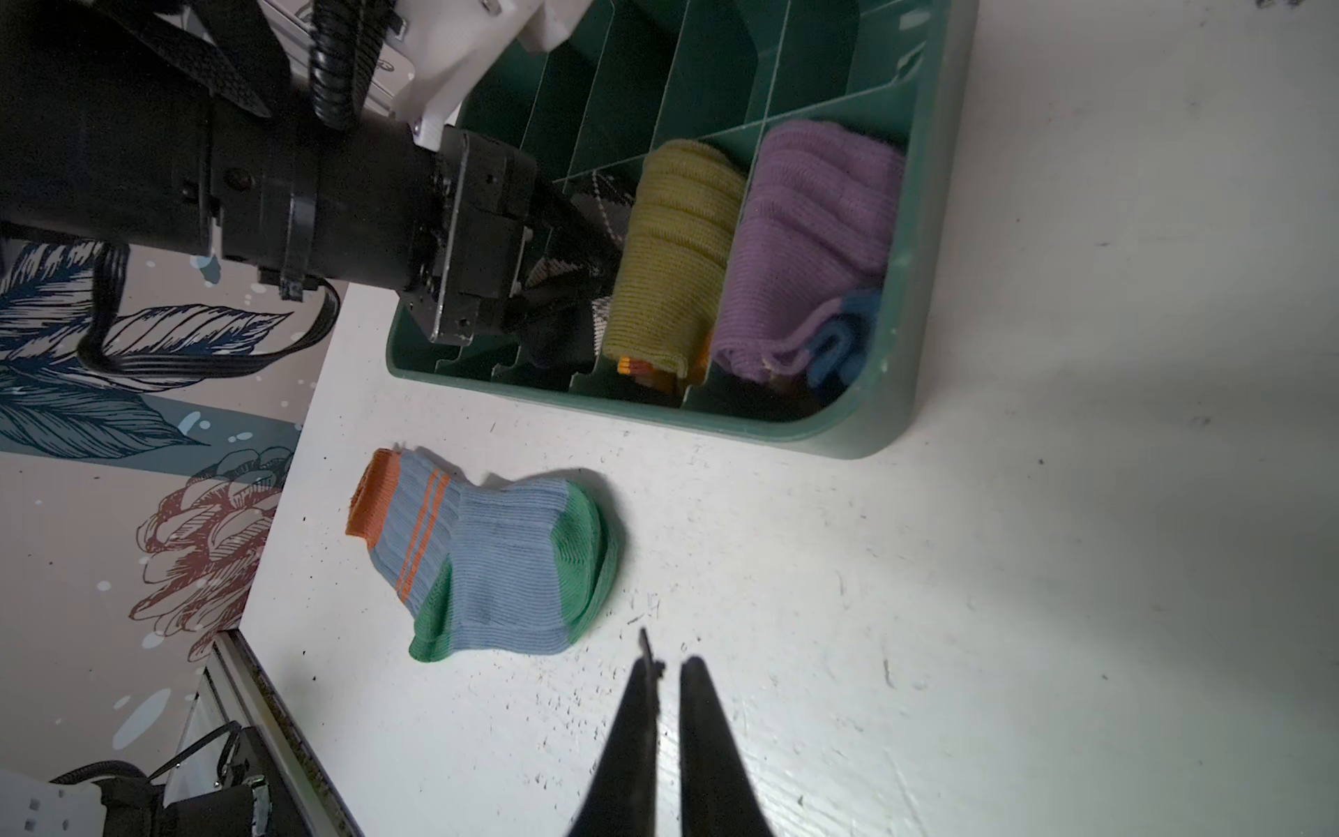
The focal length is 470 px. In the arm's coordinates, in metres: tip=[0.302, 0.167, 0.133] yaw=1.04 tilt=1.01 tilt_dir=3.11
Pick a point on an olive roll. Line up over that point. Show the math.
Olive roll: pixel (674, 246)
Where the gripper would land: (843, 642)
Offset right in the image ≈ -0.023 m
Offset up in the image ≈ 0.137 m
Image right, in the arm's axes = (cos(yaw), sin(yaw)) = (cos(1.04), sin(1.04)) = (0.506, 0.862)
Image up, in the arm's axes = (-sin(yaw), cos(yaw)) = (-0.862, 0.506)
Move = offset right · image right + offset up · image up = -0.023 · (0.506, 0.862) + 0.137 · (-0.862, 0.506) = (-0.130, 0.049) m
New position = tip + move = (0.302, 0.167) + (-0.130, 0.049) = (0.172, 0.216) m
Distance to move = √((-0.130)² + 0.049²) = 0.139 m
Lined up before moving (within 0.02 m)? 0.139 ≥ 0.02, so no
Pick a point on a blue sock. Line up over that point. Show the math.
Blue sock: pixel (499, 566)
Where the gripper would land: (843, 642)
Offset right in the image ≈ -0.211 m
Offset up in the image ≈ 0.036 m
Image right, in the arm's axes = (cos(yaw), sin(yaw)) = (cos(1.04), sin(1.04)) = (0.506, 0.862)
Image up, in the arm's axes = (-sin(yaw), cos(yaw)) = (-0.862, 0.506)
Move = offset right · image right + offset up · image up = -0.211 · (0.506, 0.862) + 0.036 · (-0.862, 0.506) = (-0.138, -0.164) m
New position = tip + move = (0.302, 0.167) + (-0.138, -0.164) = (0.164, 0.003) m
Distance to move = √((-0.138)² + (-0.164)²) = 0.214 m
Lined up before moving (within 0.02 m)? 0.214 ≥ 0.02, so no
